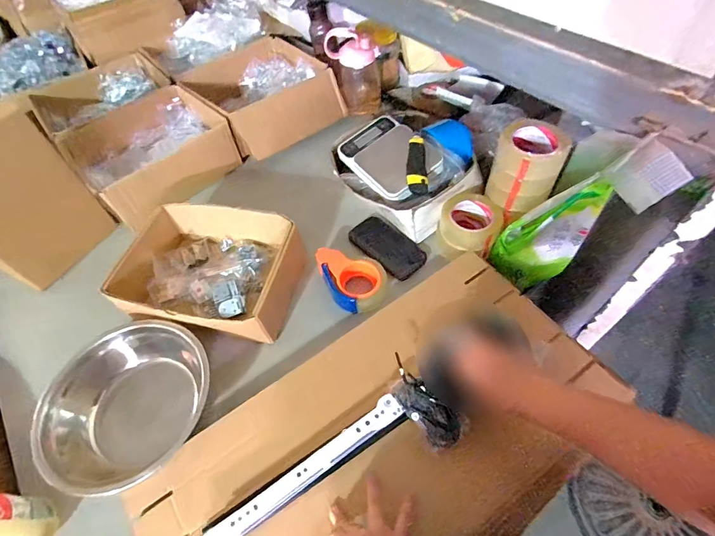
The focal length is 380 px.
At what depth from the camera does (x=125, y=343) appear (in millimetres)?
608

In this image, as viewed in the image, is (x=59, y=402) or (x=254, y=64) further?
(x=254, y=64)

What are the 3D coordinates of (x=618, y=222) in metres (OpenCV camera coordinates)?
(0.537, -0.095, 0.787)

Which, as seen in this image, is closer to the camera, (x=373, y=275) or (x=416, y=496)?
(x=416, y=496)

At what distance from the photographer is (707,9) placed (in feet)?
1.443

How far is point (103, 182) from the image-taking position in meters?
0.876

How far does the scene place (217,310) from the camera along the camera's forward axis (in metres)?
0.713

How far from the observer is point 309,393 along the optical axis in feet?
2.007

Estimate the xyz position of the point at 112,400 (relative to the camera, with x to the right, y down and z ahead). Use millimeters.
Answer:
(-393, 212, 613)

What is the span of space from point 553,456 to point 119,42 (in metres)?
1.466

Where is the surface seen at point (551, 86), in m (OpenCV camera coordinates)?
(0.316, -0.296, 0.623)

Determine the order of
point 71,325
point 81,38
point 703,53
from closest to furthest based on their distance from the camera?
point 703,53, point 71,325, point 81,38

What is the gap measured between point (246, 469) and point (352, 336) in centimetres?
24.9

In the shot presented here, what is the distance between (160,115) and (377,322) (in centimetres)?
82.4

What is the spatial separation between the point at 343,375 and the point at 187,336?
0.262 m

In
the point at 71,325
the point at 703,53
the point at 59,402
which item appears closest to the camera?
the point at 703,53

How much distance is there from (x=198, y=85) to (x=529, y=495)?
123.6 cm

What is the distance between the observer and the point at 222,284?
0.727 metres

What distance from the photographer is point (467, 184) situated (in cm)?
77.2

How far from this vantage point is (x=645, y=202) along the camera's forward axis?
1.744 feet

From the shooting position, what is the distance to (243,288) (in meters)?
0.731

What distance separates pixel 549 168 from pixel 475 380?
15.42 inches

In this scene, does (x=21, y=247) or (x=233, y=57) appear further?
(x=233, y=57)
